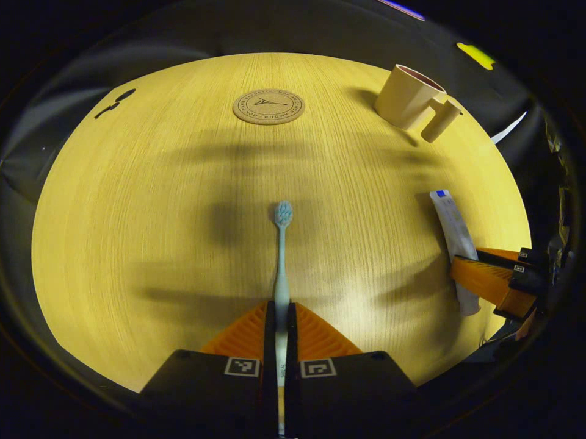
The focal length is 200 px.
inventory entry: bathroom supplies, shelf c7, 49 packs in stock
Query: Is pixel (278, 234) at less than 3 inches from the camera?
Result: No
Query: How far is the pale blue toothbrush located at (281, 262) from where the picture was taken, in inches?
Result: That's 5.7 inches.
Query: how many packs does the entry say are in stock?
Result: 49 packs
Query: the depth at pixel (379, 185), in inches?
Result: It's 7.1 inches away.
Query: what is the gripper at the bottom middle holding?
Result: it's holding a pale blue-green toothbrush between its orange fingers.
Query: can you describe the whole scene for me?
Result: a light wood-look table is seen through a wide, round lens, with a beige mug and a round brown coaster towards the far side. a gripper with orange fingers holds a pale blue-green toothbrush in front, and another orange gripper on the right is at a white tube-like item. the area around the table is mostly dark.
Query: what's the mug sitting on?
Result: the mug is sitting on a light wood-look table.
